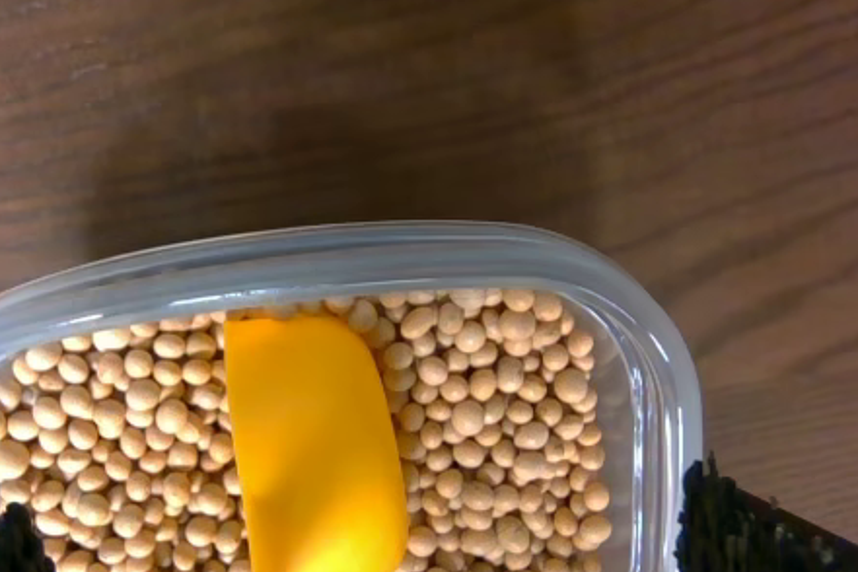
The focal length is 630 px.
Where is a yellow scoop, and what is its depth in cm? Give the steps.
Position in the image: (312, 423)
Edge pixels: (244, 500), (402, 479)
Apparent size = √((402 − 244)² + (500 − 479)²) = 159 px
Real size ≈ 3.3 cm
Depth = focal length × real size ÷ apparent size = 630 × 3.3 ÷ 159 = 13.1 cm
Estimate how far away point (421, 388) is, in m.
0.140
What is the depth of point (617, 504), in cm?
14.5
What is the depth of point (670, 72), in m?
0.172
